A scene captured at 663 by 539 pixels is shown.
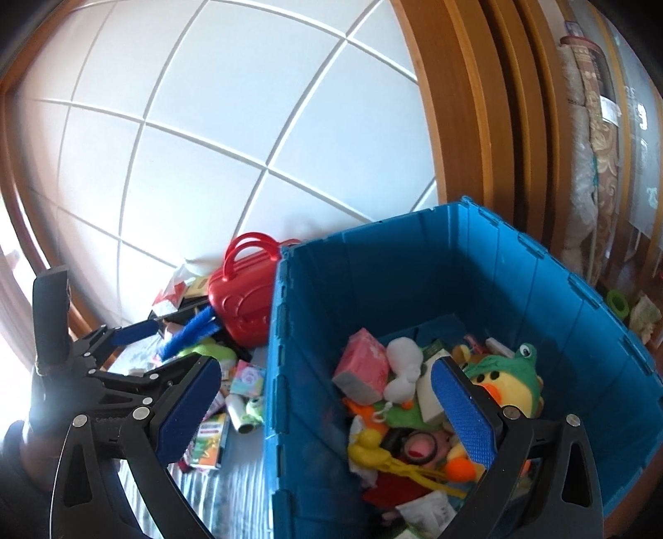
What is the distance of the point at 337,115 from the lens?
1.653ft

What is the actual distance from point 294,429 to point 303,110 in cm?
60.4

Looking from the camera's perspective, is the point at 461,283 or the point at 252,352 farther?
the point at 252,352

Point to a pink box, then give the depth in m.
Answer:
(364, 369), 0.361 m

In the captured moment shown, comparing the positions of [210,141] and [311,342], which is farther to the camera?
[210,141]

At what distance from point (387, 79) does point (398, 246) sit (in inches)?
16.06

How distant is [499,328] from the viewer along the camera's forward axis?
1.259ft

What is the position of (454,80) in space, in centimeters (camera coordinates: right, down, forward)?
(27.0, -42.9, 36.4)

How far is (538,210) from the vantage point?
49.6cm

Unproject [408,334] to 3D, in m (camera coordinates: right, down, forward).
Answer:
(0.189, 0.118, 0.564)

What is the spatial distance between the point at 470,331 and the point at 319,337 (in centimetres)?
34.5

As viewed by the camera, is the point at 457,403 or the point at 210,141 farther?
the point at 210,141

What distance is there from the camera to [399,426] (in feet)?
1.080

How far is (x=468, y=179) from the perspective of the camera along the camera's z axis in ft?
1.624

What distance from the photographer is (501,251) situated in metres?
0.343

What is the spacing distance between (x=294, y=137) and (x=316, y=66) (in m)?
0.188

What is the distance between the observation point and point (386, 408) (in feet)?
1.100

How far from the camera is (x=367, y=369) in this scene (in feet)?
1.196
